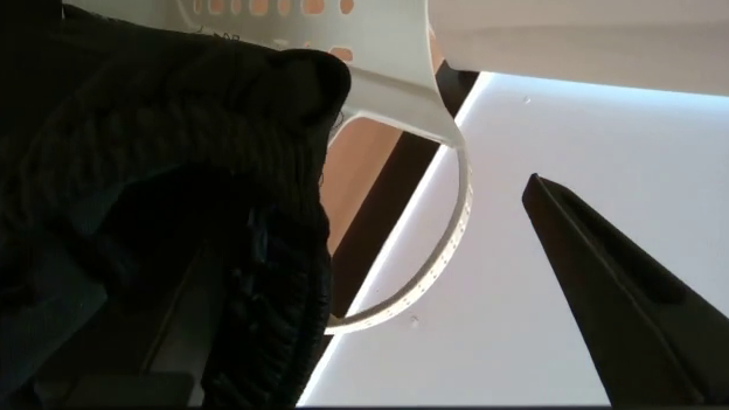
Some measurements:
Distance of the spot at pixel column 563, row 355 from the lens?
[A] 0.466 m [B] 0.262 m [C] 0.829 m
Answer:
[A] 0.466 m
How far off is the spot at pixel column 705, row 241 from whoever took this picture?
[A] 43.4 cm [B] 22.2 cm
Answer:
[A] 43.4 cm
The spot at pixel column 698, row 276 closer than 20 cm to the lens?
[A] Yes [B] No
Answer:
[B] No
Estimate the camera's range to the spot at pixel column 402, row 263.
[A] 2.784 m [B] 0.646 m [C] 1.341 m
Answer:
[B] 0.646 m
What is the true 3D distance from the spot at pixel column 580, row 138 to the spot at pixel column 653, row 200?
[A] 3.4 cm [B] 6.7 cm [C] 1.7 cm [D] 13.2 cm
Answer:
[D] 13.2 cm
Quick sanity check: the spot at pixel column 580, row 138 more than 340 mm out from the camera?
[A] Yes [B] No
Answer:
[A] Yes
